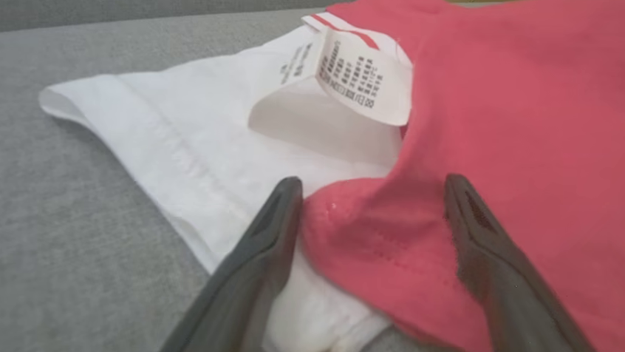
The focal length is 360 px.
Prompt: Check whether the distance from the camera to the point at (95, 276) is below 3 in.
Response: no

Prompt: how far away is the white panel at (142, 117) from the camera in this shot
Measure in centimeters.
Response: 12.1 cm

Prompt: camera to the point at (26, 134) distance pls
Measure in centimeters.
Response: 12.4 cm

